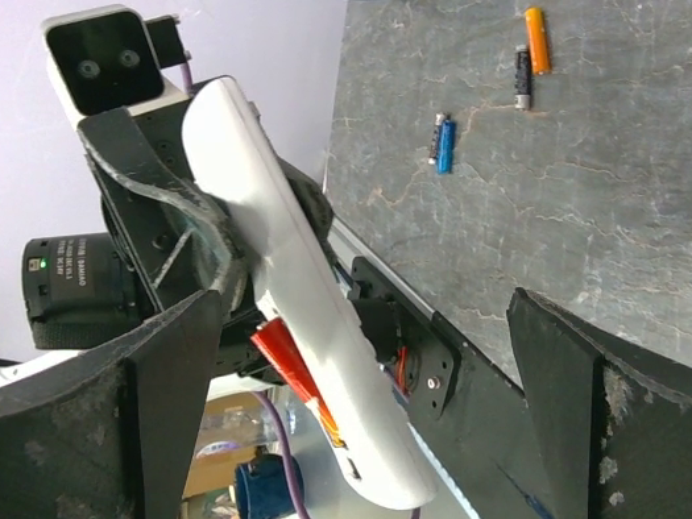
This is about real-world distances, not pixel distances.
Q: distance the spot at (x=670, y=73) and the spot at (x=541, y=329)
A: 20.4 cm
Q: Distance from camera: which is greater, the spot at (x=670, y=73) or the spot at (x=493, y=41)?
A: the spot at (x=493, y=41)
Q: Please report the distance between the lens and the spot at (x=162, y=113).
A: 23.1 cm
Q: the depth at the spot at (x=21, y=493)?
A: 6.7 cm
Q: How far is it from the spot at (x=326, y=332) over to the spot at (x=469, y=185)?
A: 28.2 cm
